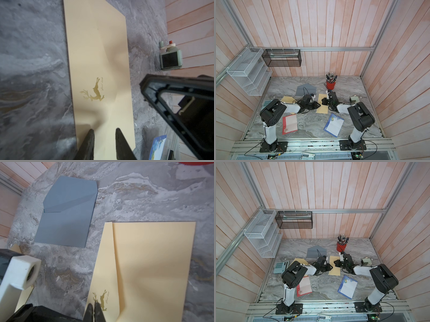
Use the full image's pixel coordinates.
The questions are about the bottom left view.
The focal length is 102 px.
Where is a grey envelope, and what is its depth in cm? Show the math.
Position in the image: (68, 213)
Opposite edges: (59, 245), (74, 177)
Size in the image = √((74 − 59)² + (245 − 177)²) = 70 px
Physical size ≈ 16.9 cm
Distance = focal length × physical size ÷ size in the image = 102 × 16.9 ÷ 70 = 24.6 cm
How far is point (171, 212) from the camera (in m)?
0.126
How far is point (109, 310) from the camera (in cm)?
14.1
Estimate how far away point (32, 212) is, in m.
0.412
